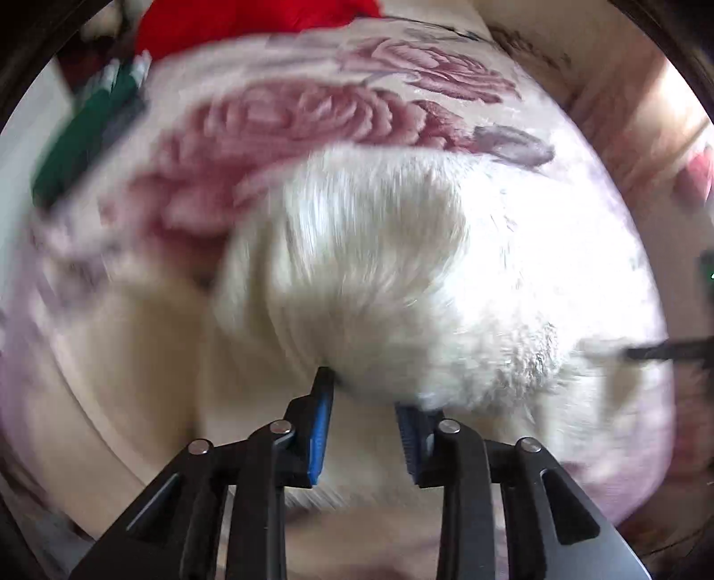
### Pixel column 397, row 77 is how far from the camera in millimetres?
420

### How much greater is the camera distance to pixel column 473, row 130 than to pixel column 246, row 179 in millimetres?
99

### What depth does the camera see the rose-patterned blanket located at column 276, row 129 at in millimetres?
324

